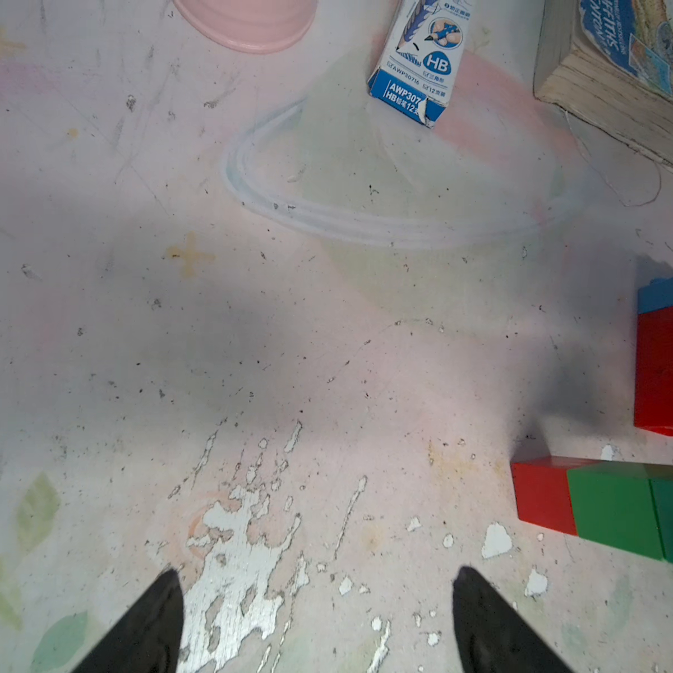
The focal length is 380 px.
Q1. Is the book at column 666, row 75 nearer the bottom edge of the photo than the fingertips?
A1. no

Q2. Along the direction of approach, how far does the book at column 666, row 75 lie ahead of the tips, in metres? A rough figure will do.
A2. 0.26 metres

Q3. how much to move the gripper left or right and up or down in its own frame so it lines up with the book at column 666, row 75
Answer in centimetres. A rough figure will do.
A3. 24 centimetres to the right / 13 centimetres up

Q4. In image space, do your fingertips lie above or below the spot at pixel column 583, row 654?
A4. above

